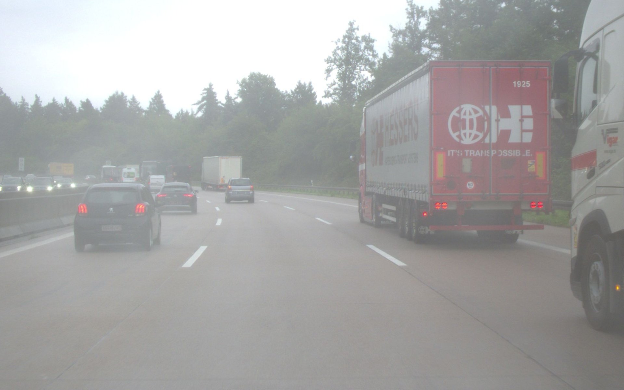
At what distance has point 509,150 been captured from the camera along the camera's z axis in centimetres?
2236

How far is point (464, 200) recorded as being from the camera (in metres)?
22.4

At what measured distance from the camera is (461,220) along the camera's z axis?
972 inches

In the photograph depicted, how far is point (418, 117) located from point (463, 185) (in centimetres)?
163

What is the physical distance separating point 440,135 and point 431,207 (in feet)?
4.78

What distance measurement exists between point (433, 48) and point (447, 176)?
256 centimetres

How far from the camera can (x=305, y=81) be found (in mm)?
22385

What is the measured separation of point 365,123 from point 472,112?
2154mm

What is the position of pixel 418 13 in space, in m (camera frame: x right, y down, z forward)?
(2.16, -3.52, 22.24)

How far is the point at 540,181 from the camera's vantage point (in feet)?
73.5

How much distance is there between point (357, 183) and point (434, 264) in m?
2.24

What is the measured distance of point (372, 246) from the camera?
22.4 meters

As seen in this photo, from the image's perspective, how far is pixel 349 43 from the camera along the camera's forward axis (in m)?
22.4

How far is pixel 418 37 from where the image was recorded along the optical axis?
2223 cm

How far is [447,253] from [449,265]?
0.25 m

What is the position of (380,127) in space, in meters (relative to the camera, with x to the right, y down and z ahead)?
(1.42, -1.28, 22.49)

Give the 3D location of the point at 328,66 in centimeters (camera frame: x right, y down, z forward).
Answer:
(37, -250, 2246)

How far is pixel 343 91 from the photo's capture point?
22.3 m
